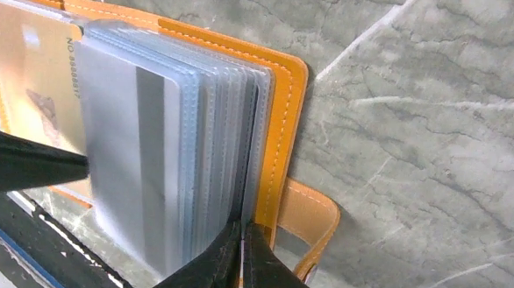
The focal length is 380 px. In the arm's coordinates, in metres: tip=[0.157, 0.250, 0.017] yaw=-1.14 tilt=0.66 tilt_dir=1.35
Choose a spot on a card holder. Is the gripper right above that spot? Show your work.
Card holder: pixel (292, 207)
Where the gripper would land: (252, 220)
Offset right in the image ≈ 0.019 m
Offset up in the image ≈ 0.012 m
Image right, in the arm's axes = (cos(yaw), sin(yaw)) = (cos(-1.14), sin(-1.14)) = (0.418, -0.909)
Image up, in the arm's axes = (-sin(yaw), cos(yaw)) = (0.909, 0.418)
Move = offset right × image right + offset up × image up = 0.019 × (0.418, -0.909) + 0.012 × (0.909, 0.418) = (0.019, -0.012) m
New position = tip + move = (0.157, 0.250) + (0.019, -0.012) = (0.176, 0.238) m
Distance to move = √(0.019² + (-0.012)²) = 0.022 m
Lined up (within 0.02 m)? 0.022 ≥ 0.02, so no
